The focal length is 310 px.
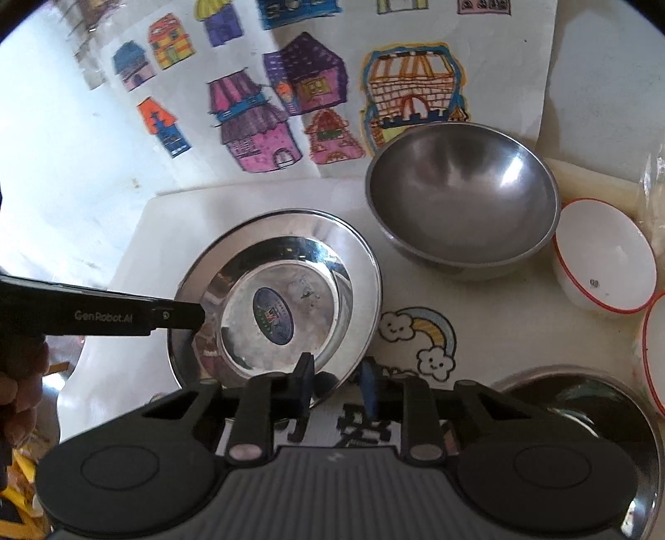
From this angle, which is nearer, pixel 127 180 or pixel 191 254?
pixel 191 254

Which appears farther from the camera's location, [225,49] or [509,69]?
[225,49]

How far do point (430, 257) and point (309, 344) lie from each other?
0.084 metres

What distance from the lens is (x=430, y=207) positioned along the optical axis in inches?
7.50

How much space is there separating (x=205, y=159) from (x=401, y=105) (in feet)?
0.670

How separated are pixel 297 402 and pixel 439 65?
214mm

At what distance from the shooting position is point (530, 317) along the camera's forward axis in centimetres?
16.9

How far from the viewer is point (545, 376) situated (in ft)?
0.406

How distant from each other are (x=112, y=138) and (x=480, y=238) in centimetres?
39.2

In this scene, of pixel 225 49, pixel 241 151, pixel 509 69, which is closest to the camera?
pixel 509 69

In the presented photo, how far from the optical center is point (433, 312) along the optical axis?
7.43 inches

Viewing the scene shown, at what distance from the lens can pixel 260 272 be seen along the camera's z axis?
7.93 inches

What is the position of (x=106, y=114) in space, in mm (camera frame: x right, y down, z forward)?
(-255, -194, 228)

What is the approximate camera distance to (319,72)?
18.4cm

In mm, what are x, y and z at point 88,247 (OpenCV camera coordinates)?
(-621, -104, 581)

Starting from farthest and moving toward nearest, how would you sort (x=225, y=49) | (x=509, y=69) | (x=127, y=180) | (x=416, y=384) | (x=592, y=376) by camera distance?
(x=127, y=180), (x=225, y=49), (x=509, y=69), (x=592, y=376), (x=416, y=384)

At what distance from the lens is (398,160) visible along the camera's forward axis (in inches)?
7.68

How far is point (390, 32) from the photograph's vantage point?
0.480 feet

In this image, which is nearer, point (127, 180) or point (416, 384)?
point (416, 384)

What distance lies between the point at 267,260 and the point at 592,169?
0.905ft

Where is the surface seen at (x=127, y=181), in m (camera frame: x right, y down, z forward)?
(-0.288, -0.148, 0.333)

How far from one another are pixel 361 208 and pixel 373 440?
0.172 metres

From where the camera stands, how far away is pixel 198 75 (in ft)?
0.629
